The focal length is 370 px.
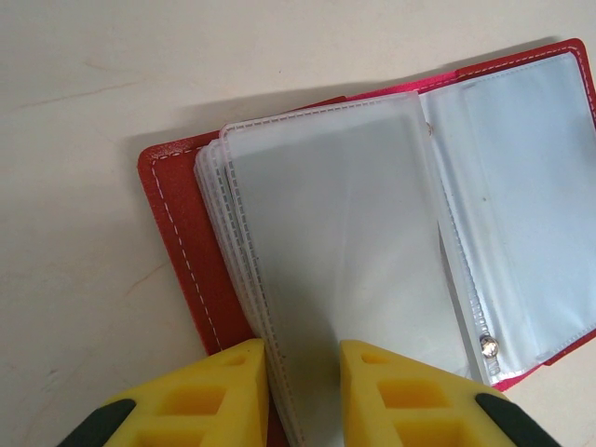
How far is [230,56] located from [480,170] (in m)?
0.08

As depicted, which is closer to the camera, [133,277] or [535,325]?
[133,277]

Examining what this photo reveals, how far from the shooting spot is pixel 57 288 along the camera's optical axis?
84 millimetres

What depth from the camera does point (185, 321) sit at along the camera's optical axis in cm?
9.2

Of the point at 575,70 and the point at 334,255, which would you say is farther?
the point at 575,70

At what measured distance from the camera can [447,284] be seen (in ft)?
0.35

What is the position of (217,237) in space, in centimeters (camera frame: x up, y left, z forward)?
(-0.4, 2.0, 9.1)

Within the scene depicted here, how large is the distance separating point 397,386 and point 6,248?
89mm

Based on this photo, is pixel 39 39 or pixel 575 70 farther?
pixel 575 70

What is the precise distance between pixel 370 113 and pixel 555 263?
85mm

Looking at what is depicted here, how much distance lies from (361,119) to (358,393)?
0.07 meters

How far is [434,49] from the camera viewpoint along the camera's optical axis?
0.12m

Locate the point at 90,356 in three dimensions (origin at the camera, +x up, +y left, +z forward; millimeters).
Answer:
(-31, 49, 85)

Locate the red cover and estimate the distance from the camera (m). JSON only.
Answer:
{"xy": [177, 242], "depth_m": 0.090}

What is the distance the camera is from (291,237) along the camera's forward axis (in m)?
0.09

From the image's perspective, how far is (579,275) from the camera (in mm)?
129

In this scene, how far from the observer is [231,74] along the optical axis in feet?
0.33

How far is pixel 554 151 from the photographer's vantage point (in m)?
0.13
